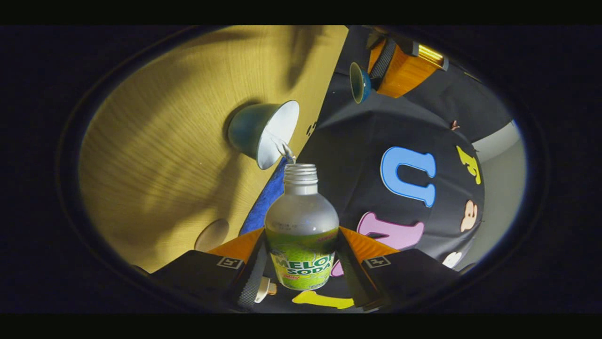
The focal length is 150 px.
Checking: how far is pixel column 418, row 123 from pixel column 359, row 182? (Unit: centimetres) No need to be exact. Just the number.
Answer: 42
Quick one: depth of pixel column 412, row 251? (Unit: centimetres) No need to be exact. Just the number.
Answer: 7
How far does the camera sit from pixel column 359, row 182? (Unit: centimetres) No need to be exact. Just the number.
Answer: 54
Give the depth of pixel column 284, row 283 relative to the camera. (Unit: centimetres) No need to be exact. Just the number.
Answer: 13
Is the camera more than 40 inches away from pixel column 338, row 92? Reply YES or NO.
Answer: NO.
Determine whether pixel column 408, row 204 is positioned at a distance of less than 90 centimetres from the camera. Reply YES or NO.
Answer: YES.
